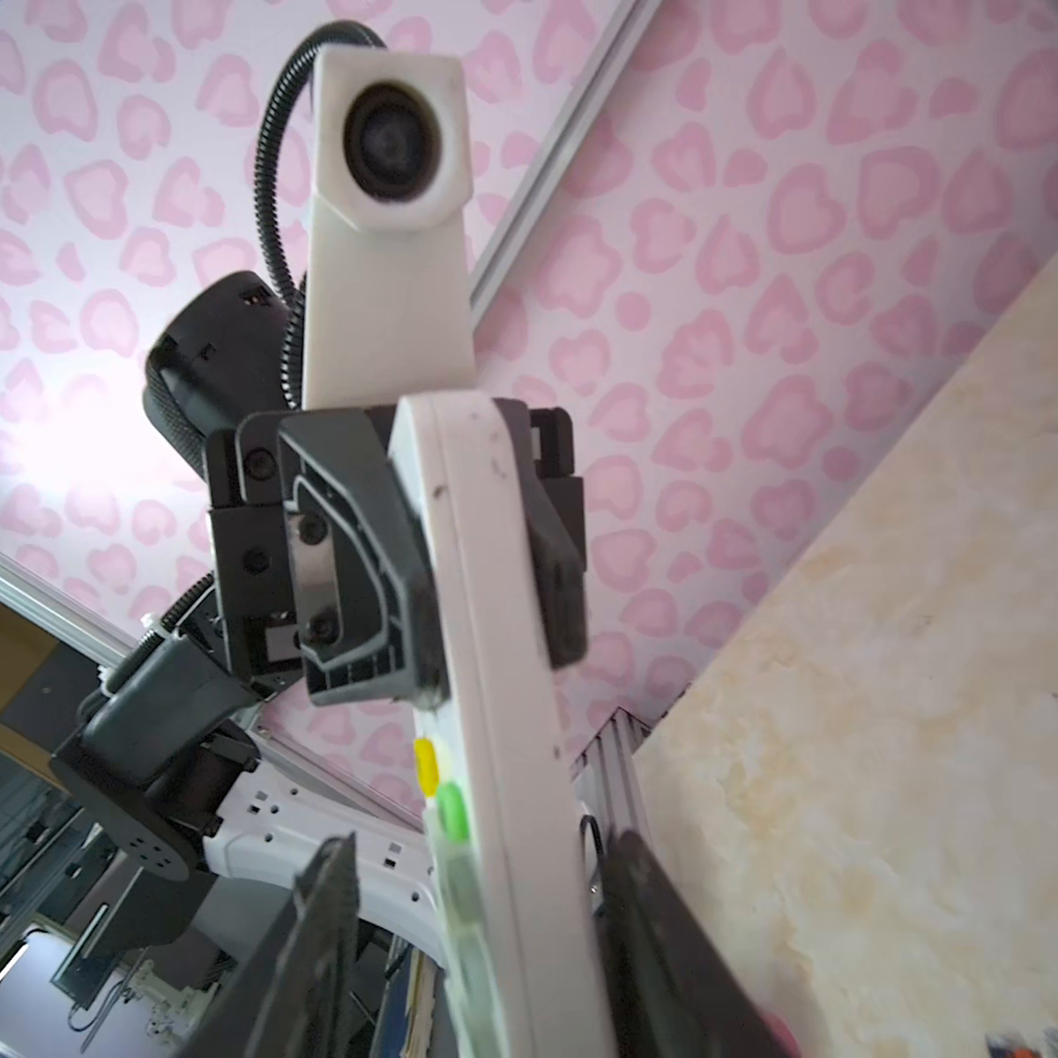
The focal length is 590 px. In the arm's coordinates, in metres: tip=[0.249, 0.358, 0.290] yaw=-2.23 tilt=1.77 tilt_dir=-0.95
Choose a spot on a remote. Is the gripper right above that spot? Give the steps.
Remote: at (490, 642)
Going straight down, the gripper lands: right of the picture
Error right in the picture ~ 0.034 m (measured in the arm's xy plane; from this camera angle, the point appears left of the landing spot)
Error up in the picture ~ -0.011 m
Picture right, in the arm's axes = (cos(yaw), sin(yaw)) = (cos(-2.23), sin(-2.23)) = (-0.612, -0.790)
Picture up, in the arm's axes = (-sin(yaw), cos(yaw)) = (0.790, -0.612)
Move = error right * picture right + error up * picture up = 0.034 * (-0.612, -0.790) + (-0.011) * (0.790, -0.612) = (-0.029, -0.020) m
New position = tip + move = (0.249, 0.358) + (-0.029, -0.020) = (0.220, 0.338) m
Length of the move = sqrt((-0.029)**2 + (-0.020)**2) = 0.035 m
Lined up (within 0.02 m)? 0.035 >= 0.02, so no
